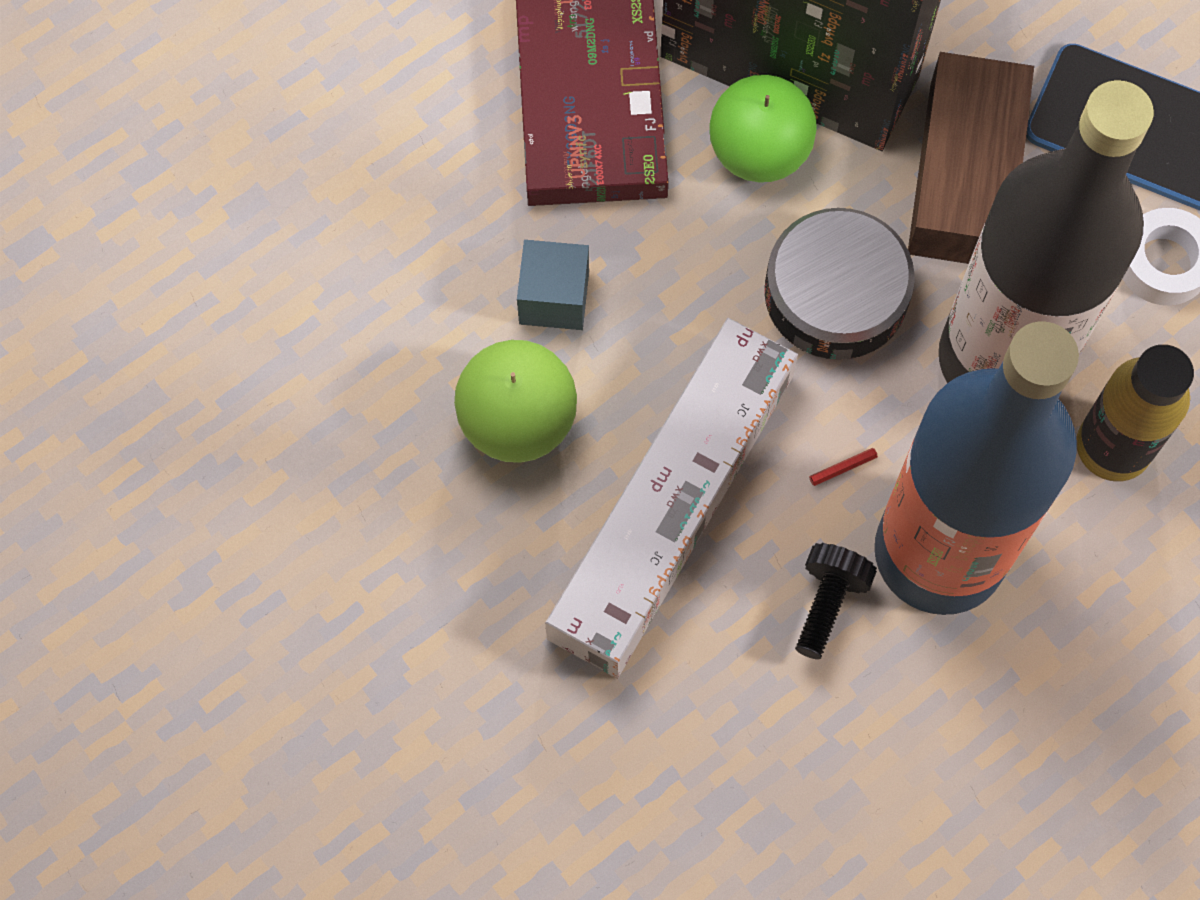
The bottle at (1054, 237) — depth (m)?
1.05 m.
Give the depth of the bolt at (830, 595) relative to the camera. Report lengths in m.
1.18 m.
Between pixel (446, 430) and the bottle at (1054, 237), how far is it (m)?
0.38 m.
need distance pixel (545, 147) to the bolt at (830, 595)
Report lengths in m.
0.32 m.
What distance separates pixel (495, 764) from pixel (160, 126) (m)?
0.44 m.
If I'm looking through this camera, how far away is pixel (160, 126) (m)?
1.31 m.
